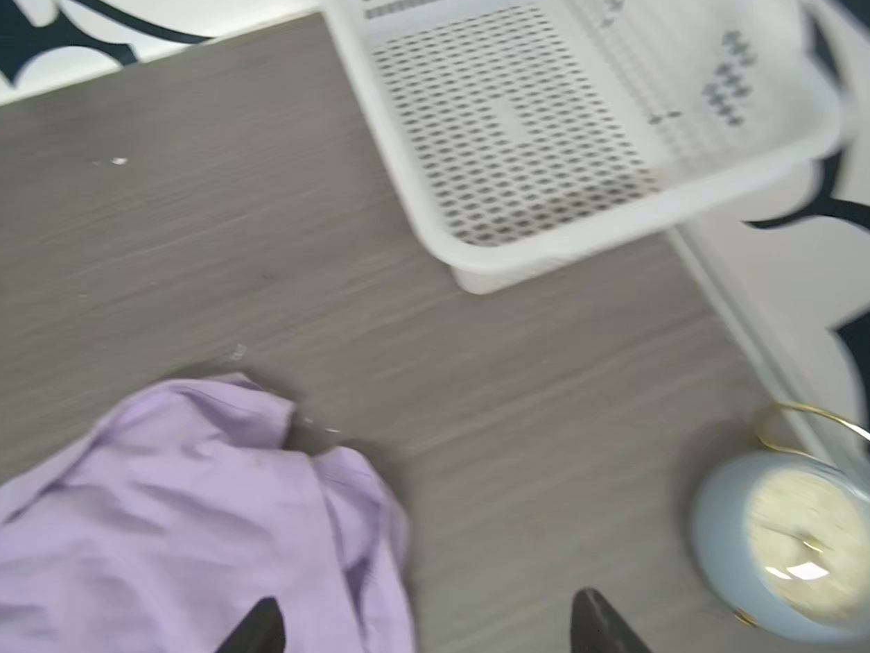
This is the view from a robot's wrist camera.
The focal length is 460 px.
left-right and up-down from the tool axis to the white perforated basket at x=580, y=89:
5 inches right, 4 inches up.
